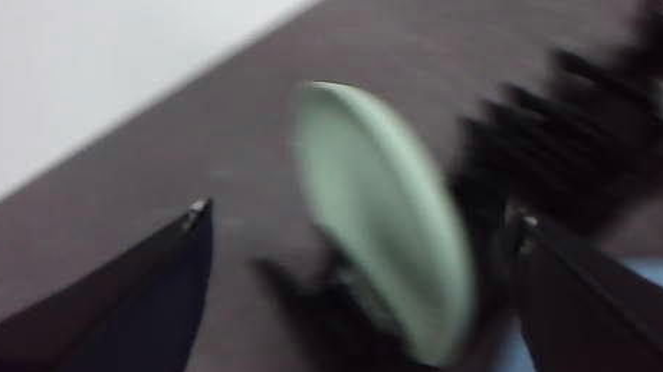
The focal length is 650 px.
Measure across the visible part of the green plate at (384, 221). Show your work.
Real span ≈ 19.2 cm
Edge pixels: (327, 83), (448, 364)
Apparent span = √((448 - 327)² + (364 - 83)²) = 306 px
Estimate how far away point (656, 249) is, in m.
0.457
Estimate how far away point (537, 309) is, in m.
0.113
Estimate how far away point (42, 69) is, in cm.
72.5
